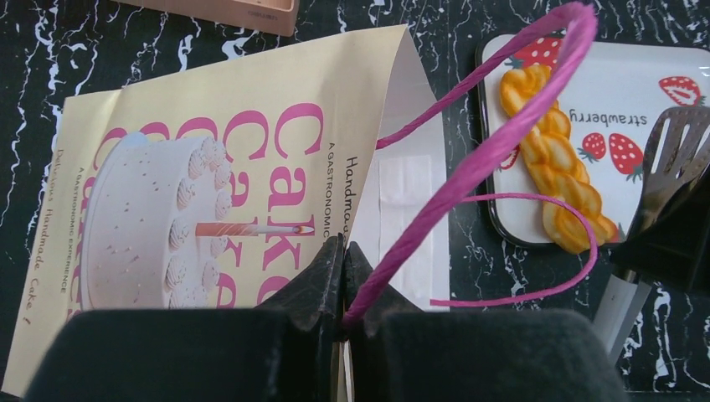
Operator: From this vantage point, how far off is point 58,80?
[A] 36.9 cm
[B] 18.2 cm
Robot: [A]
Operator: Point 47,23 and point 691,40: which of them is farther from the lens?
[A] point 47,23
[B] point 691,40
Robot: [B]
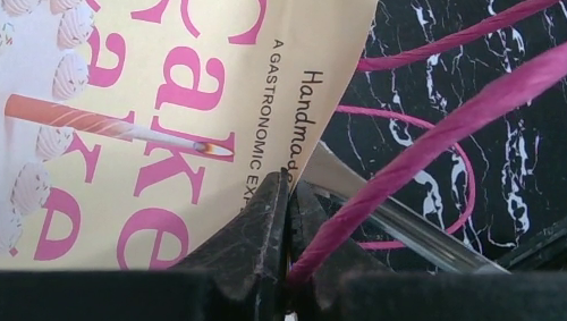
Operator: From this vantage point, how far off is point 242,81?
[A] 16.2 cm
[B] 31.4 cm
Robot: [A]
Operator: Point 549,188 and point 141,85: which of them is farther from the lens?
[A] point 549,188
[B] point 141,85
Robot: [A]
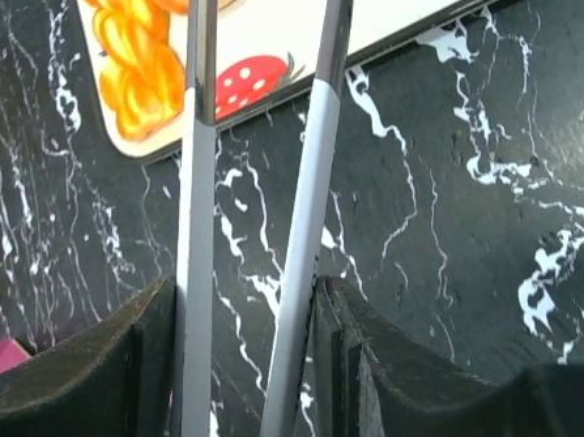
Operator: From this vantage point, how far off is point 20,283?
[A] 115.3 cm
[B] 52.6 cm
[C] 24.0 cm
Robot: [B]
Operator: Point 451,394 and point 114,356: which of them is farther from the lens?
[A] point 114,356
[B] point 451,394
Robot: [A]
